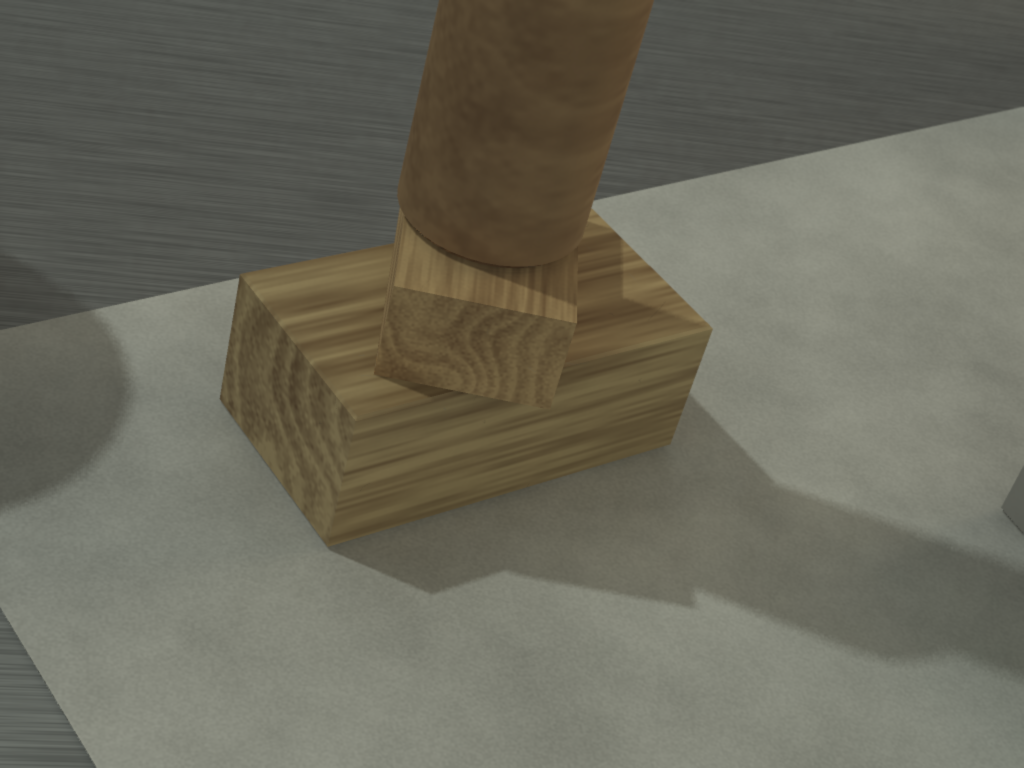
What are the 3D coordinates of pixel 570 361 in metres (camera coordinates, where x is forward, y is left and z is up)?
(0.353, -0.011, 0.004)

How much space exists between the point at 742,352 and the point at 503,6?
144 millimetres

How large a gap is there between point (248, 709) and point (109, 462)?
2.52 inches

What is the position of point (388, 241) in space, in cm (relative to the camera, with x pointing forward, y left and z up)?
(42.8, 2.9, 3.3)

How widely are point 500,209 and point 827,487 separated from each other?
0.111m

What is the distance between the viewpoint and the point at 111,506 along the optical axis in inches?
13.49

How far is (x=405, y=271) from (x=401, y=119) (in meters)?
0.151

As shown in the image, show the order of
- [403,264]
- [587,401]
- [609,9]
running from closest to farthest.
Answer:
1. [609,9]
2. [403,264]
3. [587,401]

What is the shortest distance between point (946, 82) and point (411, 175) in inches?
10.73

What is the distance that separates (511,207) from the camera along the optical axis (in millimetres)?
326

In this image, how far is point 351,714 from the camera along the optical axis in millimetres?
317

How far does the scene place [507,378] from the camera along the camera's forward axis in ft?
1.103

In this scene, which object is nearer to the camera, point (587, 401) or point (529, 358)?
point (529, 358)

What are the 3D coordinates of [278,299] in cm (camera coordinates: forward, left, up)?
(34.8, 4.4, 1.6)

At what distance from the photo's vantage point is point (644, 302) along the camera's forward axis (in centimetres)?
37.4

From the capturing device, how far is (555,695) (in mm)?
331

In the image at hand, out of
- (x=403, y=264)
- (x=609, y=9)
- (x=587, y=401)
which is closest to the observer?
(x=609, y=9)

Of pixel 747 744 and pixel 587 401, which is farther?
pixel 587 401

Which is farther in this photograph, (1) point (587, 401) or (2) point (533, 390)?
(1) point (587, 401)

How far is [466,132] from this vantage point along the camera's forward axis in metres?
0.319

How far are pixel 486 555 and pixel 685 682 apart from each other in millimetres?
45

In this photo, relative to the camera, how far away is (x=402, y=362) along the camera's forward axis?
1.098 feet

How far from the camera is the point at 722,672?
345mm
